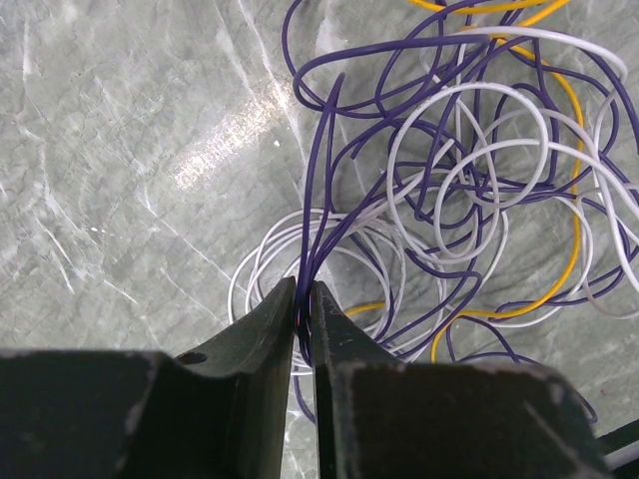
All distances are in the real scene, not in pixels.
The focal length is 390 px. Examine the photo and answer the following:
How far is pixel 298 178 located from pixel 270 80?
0.044 metres

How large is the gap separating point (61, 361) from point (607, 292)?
9.28 inches

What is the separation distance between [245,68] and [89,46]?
6.8 centimetres

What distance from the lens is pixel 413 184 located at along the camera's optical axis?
16.6cm

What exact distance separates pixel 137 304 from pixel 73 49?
12.4 centimetres

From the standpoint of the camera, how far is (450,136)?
167 mm

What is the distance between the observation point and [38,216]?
192mm

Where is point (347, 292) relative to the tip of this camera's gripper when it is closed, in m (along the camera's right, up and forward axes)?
(0.021, -0.008, 0.051)

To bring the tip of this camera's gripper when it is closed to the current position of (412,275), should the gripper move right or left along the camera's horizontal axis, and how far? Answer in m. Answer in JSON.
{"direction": "right", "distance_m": 0.053}

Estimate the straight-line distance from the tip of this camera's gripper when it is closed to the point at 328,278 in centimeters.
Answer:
5.0

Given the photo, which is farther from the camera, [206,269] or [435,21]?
[206,269]

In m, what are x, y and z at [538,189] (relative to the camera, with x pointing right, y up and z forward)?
(0.101, 0.024, 0.177)

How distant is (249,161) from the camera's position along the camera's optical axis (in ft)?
0.592

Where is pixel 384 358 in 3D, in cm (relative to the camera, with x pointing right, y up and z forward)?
(1.3, -2.3, 7.8)

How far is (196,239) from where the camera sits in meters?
0.194

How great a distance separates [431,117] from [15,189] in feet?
0.657

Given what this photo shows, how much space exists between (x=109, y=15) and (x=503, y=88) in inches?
6.32

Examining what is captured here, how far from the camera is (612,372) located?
0.212 meters

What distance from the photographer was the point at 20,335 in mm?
215

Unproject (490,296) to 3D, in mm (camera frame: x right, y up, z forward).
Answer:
(88, -28, 199)

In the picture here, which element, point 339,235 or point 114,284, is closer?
point 339,235

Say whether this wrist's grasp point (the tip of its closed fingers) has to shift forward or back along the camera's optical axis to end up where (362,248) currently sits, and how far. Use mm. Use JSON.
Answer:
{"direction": "forward", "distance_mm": 42}

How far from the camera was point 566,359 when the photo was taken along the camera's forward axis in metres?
0.210

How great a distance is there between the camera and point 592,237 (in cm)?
18.7
